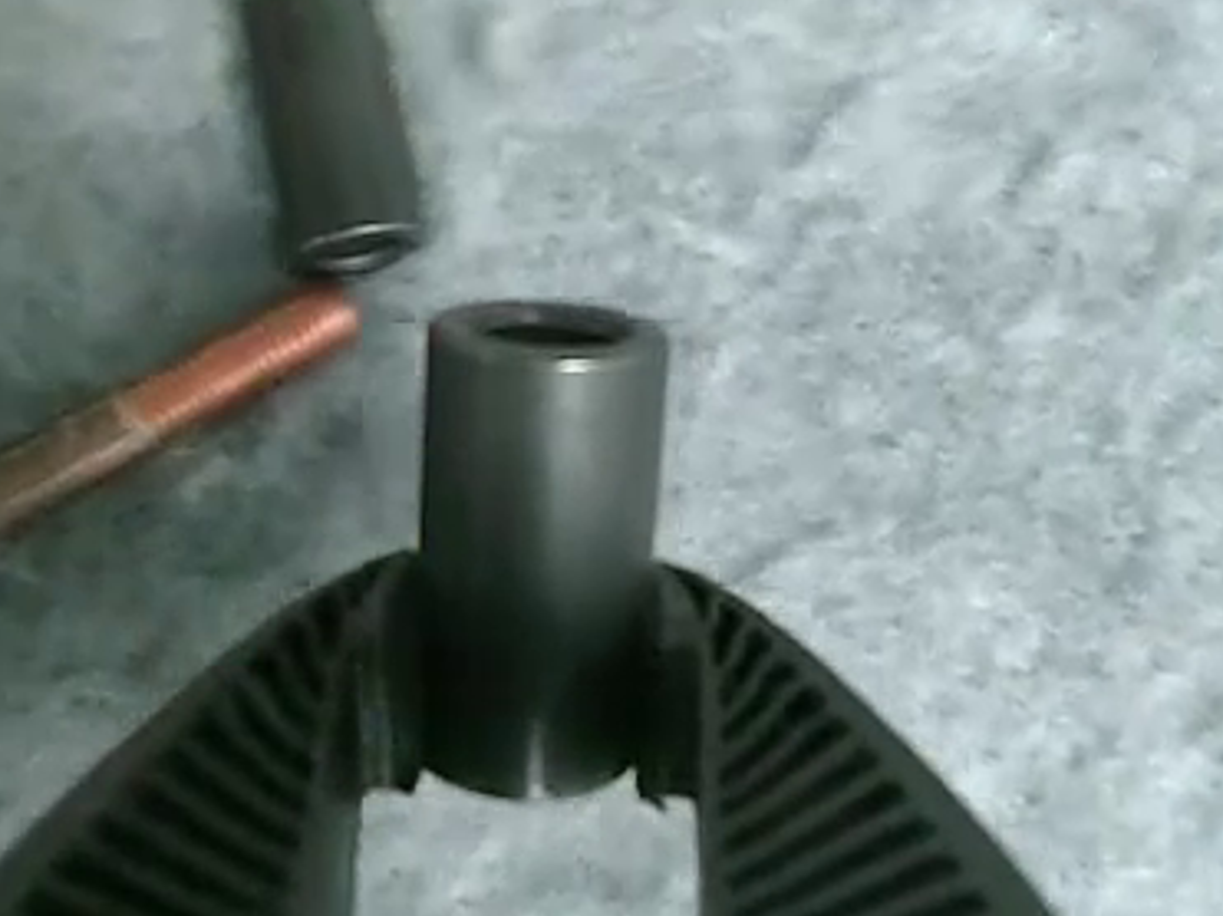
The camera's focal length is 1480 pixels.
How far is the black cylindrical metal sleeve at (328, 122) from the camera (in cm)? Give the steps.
Real span ≈ 1.7 cm
Edge pixels: (263, 134), (399, 111)
Span in pixels = √((399 - 263)² + (134 - 111)²) = 138 px
Depth = focal length · real span / span in pixels = 1480 · 1.7 / 138 = 18.2 cm
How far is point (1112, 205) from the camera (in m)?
0.190
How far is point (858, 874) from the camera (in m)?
0.091
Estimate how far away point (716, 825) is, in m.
0.097
